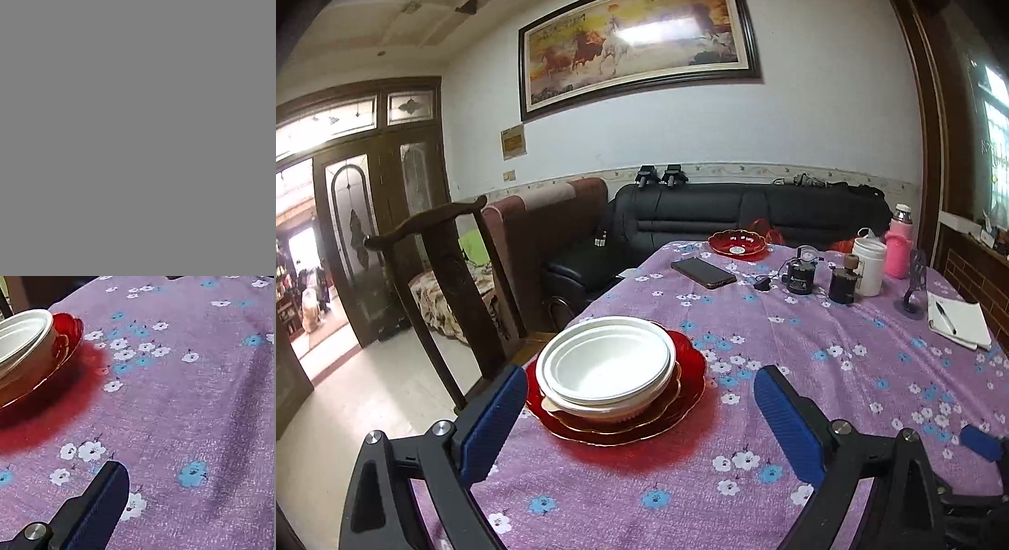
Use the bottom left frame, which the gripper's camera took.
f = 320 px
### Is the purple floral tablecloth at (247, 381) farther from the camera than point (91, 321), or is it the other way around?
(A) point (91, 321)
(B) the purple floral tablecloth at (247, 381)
A

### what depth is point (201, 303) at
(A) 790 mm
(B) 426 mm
B

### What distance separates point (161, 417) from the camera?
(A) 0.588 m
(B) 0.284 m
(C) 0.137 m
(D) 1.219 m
B

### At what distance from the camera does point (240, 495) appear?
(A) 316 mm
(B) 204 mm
B

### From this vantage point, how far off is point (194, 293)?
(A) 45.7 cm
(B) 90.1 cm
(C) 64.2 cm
A

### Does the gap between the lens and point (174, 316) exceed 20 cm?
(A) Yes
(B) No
A

